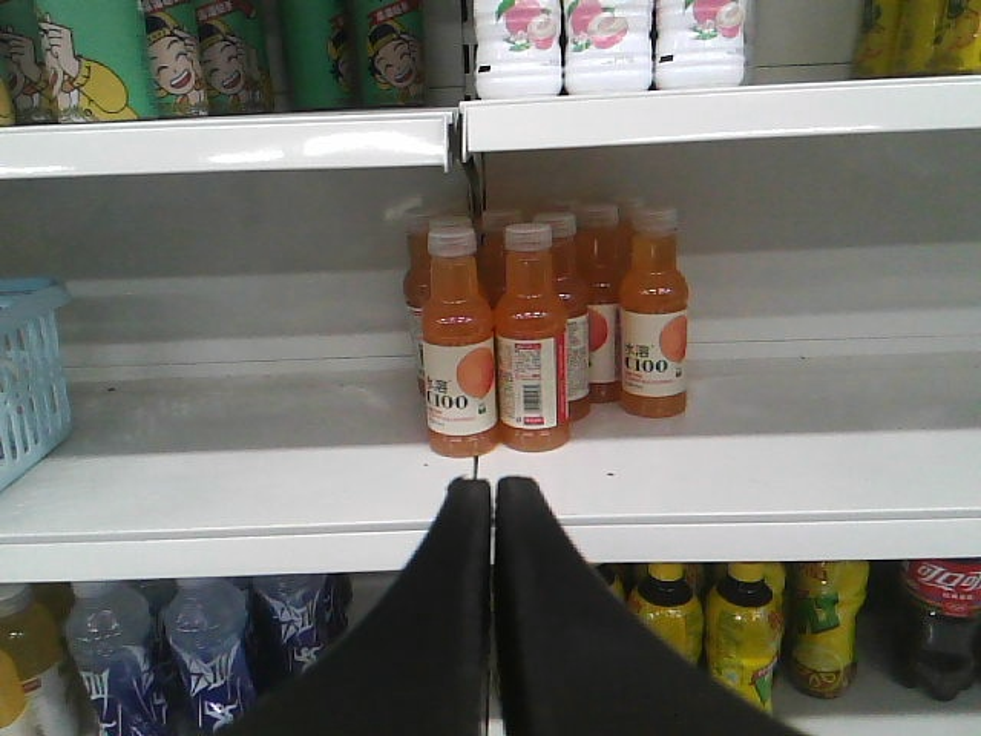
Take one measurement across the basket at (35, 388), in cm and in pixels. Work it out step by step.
Physical span ~ 16.9 cm
Opposite edges: (35, 279), (35, 463)
Span in pixels = 463 - 279 = 184 px
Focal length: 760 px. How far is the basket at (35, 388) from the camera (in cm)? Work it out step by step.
Depth = focal length * physical span / span in pixels = 760 * 16.9 / 184 = 69.8 cm
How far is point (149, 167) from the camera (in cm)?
46.7
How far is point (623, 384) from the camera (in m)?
0.739
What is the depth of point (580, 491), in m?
0.599
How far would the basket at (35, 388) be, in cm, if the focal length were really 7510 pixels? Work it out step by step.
Depth = focal length * physical span / span in pixels = 7510 * 16.9 / 184 = 689.8 cm
